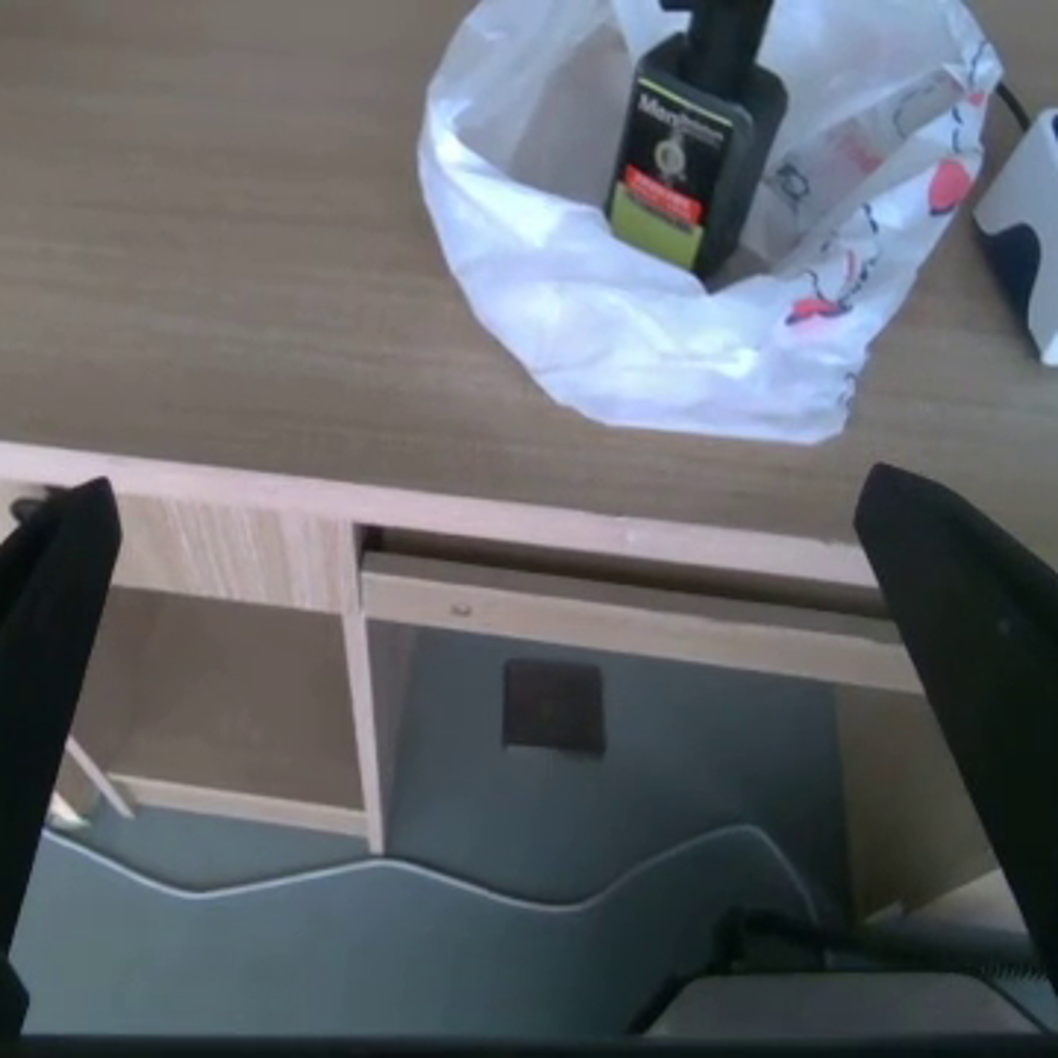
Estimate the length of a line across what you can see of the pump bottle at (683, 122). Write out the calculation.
Real span ≈ 6.6 cm
Endpoints: (630, 104), (769, 151)
Apparent span = sqrt((769 - 630)^2 + (151 - 104)^2) = 147 px
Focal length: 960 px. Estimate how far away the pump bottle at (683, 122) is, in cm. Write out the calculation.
Distance from the camera = focal length * real span / apparent span = 960 * 6.6 / 147 = 43.1 cm
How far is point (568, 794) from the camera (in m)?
1.080
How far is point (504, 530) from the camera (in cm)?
42.7
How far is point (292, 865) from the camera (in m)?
1.042
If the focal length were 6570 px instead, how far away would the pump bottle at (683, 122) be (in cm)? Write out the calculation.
Distance from the camera = focal length * real span / apparent span = 6570 * 6.6 / 147 = 295.0 cm
